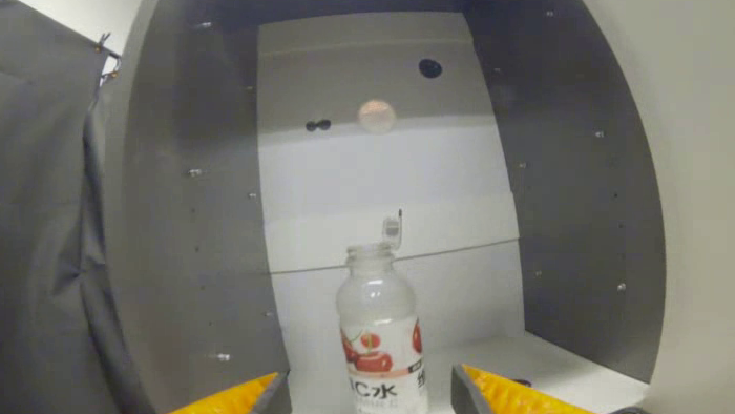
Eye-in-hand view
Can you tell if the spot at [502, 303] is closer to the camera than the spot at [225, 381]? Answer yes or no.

no

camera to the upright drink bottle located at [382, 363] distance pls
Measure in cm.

23.2 centimeters

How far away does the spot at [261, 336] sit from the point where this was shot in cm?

35.7 centimeters

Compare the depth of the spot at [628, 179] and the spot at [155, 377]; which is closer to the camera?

the spot at [155, 377]

